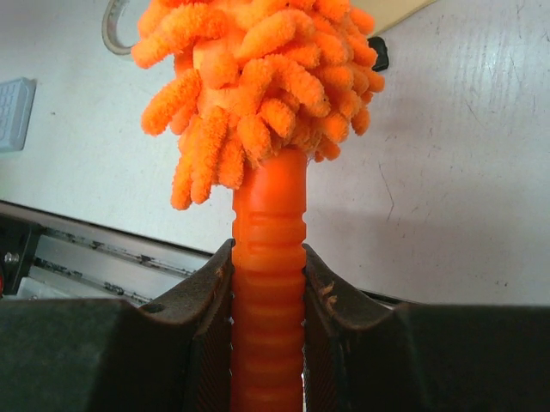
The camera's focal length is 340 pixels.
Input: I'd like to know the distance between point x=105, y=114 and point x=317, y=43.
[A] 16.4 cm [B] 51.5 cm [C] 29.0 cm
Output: C
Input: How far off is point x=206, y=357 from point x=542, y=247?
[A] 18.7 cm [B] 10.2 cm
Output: A
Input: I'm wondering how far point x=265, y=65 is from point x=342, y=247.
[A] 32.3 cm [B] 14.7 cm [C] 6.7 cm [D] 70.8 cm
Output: B
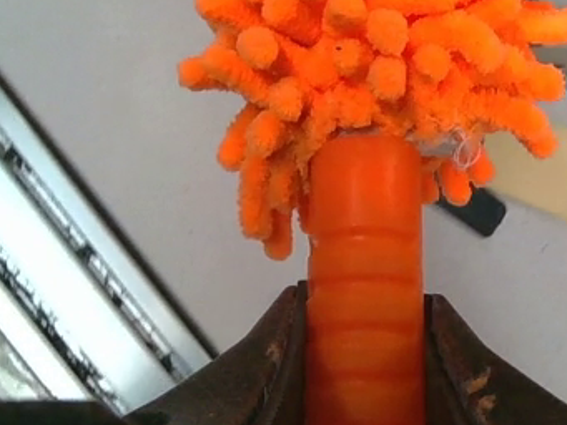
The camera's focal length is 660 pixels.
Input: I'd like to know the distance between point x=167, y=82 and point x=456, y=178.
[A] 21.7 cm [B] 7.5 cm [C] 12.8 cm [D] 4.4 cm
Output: A
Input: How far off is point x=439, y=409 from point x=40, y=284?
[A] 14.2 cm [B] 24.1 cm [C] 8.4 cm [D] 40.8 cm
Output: B
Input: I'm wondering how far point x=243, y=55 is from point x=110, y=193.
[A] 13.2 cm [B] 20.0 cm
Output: B
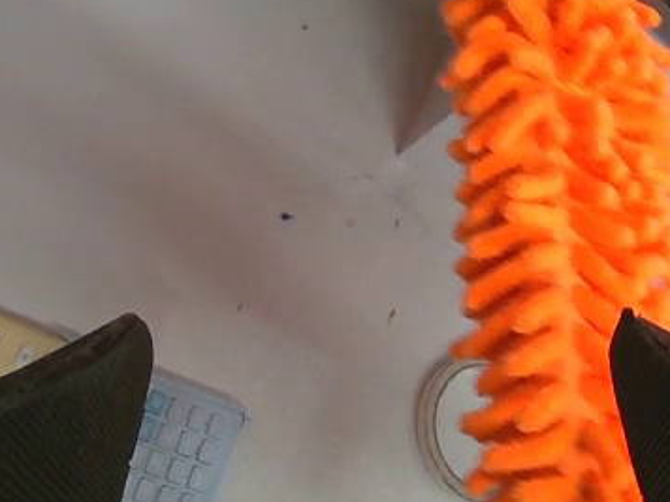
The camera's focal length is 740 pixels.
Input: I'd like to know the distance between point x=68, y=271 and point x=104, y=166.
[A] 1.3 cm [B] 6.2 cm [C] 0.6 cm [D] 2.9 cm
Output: B
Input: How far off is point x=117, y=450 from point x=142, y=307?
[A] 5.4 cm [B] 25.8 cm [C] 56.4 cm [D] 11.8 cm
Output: B
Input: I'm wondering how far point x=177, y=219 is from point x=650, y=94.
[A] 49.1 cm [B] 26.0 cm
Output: B
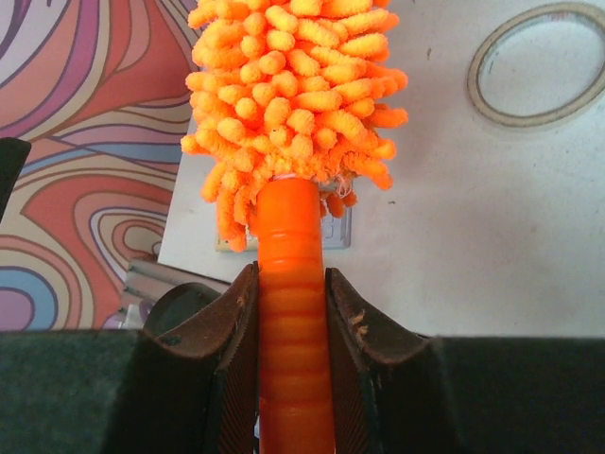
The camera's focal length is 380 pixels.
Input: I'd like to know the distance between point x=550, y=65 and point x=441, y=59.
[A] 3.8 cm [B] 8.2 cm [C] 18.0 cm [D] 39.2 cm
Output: B
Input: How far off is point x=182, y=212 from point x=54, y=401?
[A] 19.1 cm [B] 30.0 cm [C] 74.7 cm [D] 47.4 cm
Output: D
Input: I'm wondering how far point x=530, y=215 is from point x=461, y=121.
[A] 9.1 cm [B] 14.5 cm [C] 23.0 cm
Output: A
